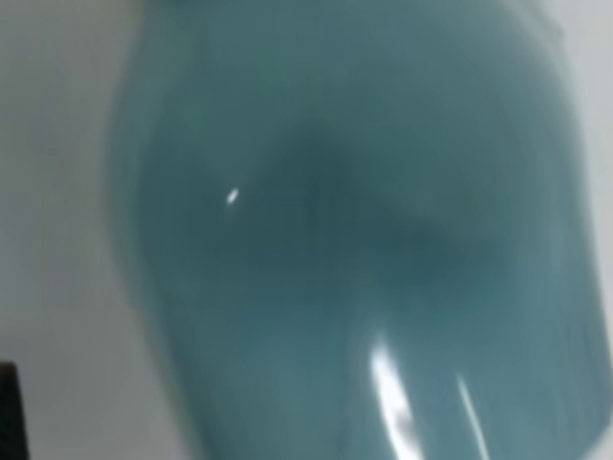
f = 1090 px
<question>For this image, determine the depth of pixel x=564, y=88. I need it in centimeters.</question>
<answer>18.7cm</answer>
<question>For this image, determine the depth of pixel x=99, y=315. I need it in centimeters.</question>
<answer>21.5cm</answer>
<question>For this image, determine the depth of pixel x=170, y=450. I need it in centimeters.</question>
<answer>22.5cm</answer>
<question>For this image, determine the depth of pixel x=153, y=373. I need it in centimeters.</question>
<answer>21.8cm</answer>
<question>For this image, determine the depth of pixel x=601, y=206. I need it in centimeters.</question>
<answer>19.7cm</answer>
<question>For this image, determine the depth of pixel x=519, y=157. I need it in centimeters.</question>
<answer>18.5cm</answer>
